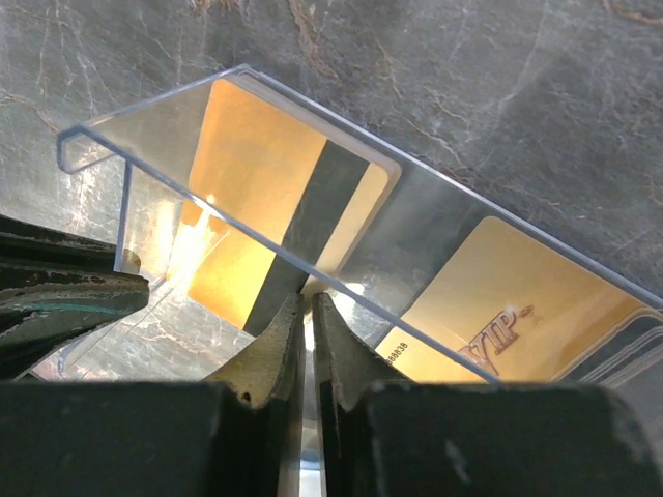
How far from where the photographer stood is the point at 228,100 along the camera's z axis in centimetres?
13.1

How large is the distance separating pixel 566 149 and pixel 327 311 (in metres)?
0.073

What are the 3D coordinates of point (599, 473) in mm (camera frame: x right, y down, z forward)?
(18, 15, 30)

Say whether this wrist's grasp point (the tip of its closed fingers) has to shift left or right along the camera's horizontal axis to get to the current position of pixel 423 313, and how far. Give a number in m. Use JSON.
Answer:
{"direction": "right", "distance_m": 0.038}

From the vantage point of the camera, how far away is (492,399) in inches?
1.31

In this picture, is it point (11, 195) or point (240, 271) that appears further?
point (11, 195)

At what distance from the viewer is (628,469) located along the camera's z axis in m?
0.031

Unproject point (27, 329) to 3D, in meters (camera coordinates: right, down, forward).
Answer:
(-0.078, 0.021, 0.110)

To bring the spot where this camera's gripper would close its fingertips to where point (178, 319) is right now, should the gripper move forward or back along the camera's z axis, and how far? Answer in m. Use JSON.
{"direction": "forward", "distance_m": 0.055}

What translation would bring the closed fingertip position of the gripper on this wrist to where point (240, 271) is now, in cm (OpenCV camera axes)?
(-2.6, -0.9, 1.4)

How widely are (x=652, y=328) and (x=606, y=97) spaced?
69mm

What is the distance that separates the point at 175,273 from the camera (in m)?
0.168

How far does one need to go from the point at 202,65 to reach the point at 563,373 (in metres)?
0.148

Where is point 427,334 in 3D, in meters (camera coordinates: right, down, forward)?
(0.032, 0.029, 0.153)

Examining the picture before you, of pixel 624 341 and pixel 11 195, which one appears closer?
pixel 624 341

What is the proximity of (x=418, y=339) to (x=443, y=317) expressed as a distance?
1.3 centimetres

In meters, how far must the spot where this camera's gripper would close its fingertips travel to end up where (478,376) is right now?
0.063

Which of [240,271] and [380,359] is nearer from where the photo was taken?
[380,359]

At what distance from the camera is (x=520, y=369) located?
5.84 inches

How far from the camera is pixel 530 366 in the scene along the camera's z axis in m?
0.146

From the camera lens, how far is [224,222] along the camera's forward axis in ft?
0.496

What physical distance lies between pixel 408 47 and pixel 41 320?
116 mm

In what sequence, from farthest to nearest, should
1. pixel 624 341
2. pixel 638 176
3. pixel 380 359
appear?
pixel 624 341 > pixel 638 176 > pixel 380 359

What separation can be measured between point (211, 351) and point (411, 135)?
14.0cm

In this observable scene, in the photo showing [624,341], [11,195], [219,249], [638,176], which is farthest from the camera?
[11,195]

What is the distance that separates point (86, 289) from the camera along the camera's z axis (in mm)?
112

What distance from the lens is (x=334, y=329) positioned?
10.6cm
